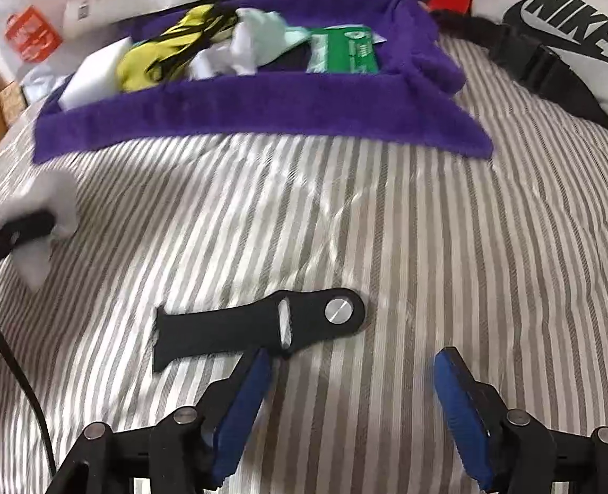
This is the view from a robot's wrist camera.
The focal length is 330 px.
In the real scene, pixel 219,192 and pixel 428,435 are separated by 15.1 centimetres, point to point.
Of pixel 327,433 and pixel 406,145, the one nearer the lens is pixel 327,433.
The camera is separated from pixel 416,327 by 11.9 centimetres.
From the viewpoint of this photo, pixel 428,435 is 9.5 centimetres away.
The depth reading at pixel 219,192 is 17.1 centimetres.
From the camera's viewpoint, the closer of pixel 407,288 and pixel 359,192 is pixel 407,288.
